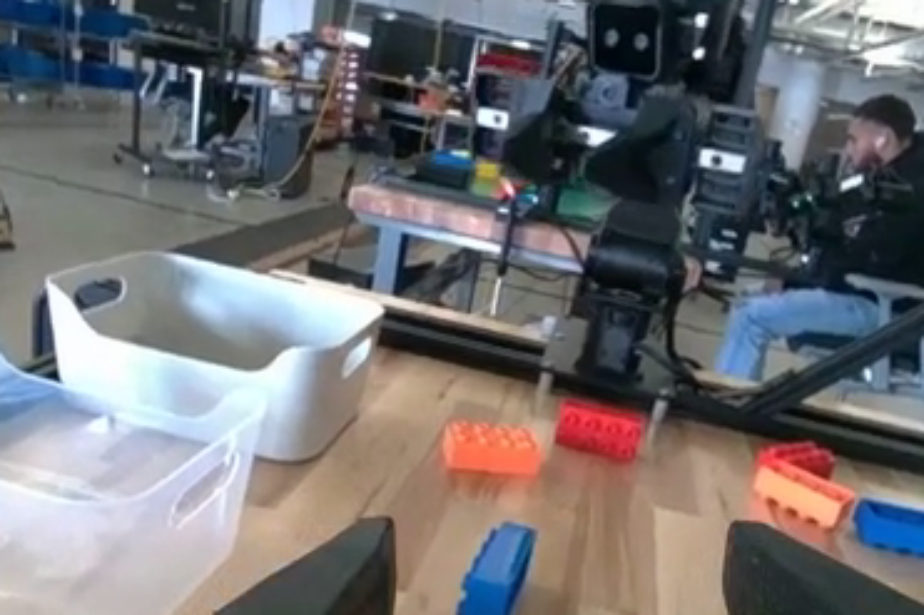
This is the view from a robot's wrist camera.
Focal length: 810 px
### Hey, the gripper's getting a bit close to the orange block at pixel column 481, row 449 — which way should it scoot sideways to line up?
Left.

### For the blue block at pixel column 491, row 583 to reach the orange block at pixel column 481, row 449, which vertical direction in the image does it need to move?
Up.

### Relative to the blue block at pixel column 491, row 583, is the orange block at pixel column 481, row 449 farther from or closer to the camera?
Farther.

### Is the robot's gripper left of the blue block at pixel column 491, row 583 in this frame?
No.

